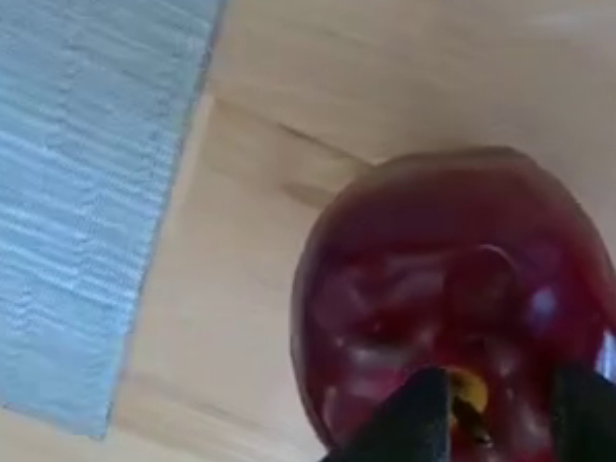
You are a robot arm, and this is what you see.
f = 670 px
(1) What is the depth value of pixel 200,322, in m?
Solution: 0.209m, roughly.
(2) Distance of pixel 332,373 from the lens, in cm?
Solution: 11.6cm, roughly.
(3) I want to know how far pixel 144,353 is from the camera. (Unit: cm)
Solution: Around 21.8cm.
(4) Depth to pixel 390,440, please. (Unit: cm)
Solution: Roughly 7.2cm from the viewpoint.
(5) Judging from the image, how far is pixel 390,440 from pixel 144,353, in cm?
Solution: They're about 15.8cm apart.
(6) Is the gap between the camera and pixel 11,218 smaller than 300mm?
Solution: Yes.
